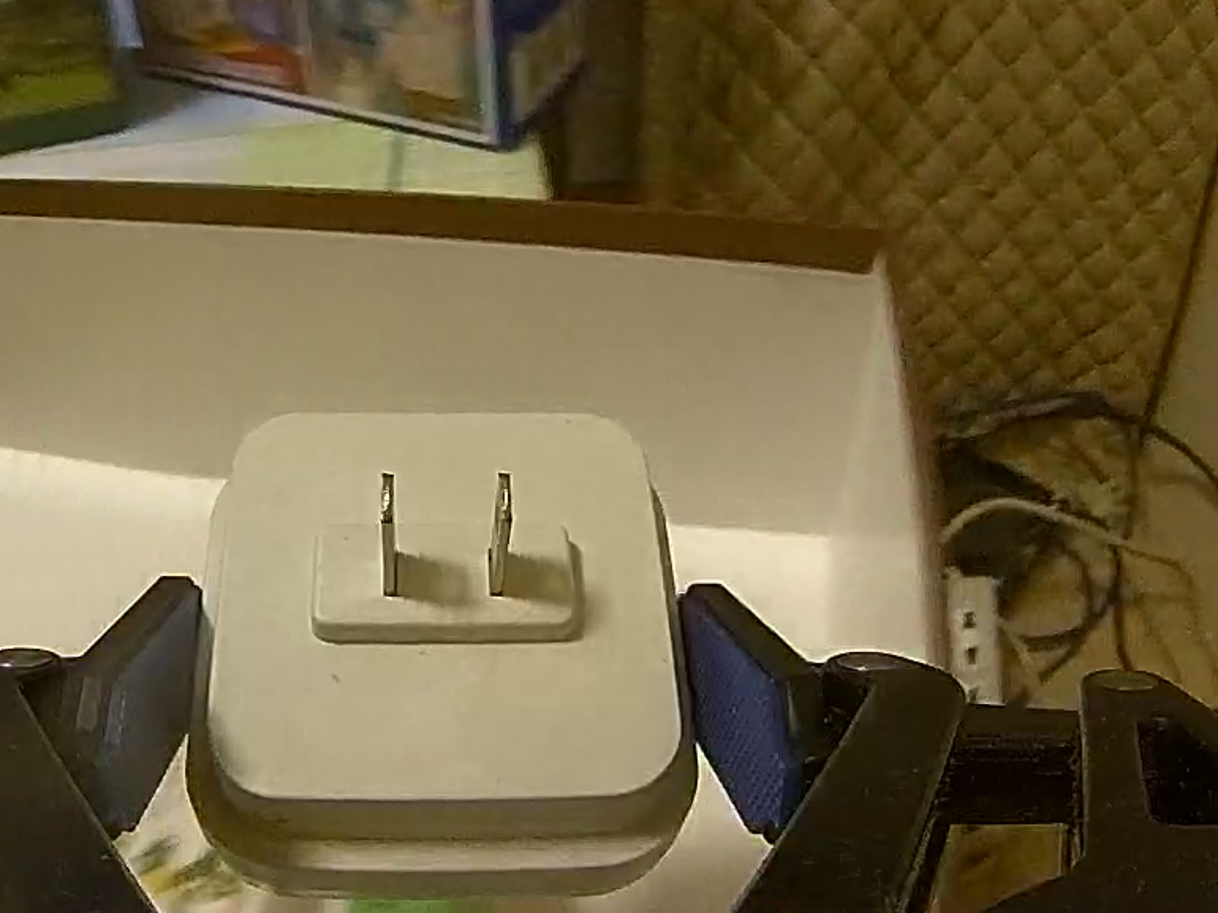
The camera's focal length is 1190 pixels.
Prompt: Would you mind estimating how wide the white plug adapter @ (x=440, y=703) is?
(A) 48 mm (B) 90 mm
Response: (A)

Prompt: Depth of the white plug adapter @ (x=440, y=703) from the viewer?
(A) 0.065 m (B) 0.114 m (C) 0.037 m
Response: (B)

